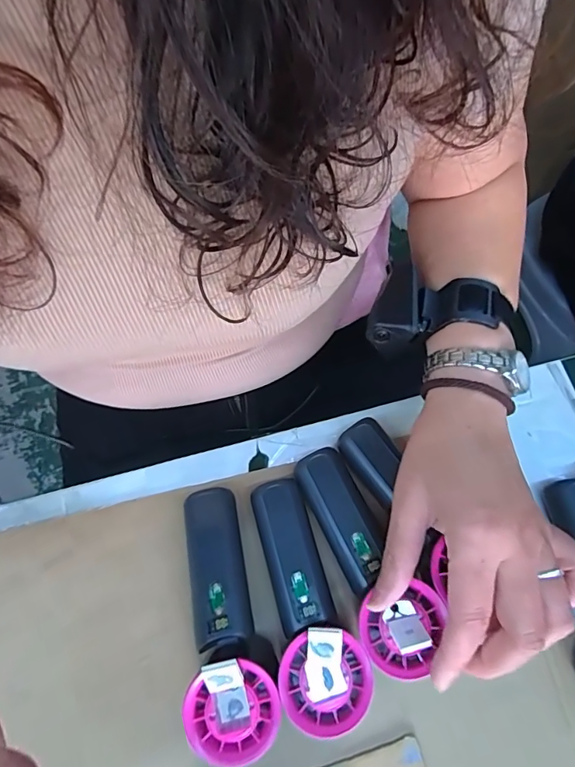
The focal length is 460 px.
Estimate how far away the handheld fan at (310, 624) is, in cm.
31.5
